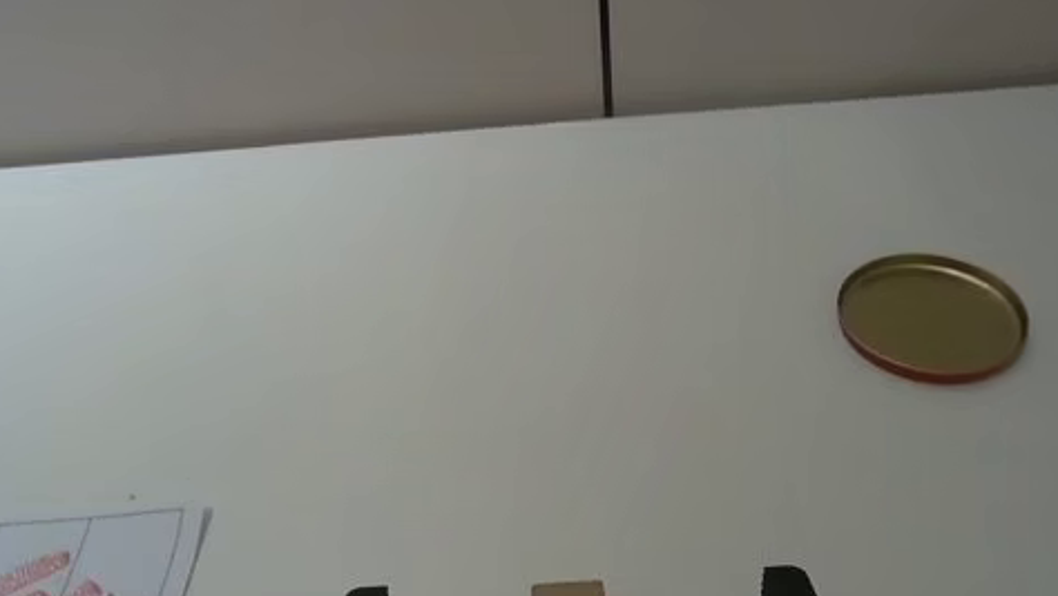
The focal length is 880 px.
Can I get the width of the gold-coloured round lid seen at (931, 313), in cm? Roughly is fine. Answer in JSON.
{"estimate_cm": 6}
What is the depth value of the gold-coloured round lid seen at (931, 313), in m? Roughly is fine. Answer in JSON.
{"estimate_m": 0.31}
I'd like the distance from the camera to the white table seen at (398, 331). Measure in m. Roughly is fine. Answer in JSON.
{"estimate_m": 0.34}
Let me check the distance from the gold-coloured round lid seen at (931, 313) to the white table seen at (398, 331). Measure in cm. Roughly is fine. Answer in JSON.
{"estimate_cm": 20}
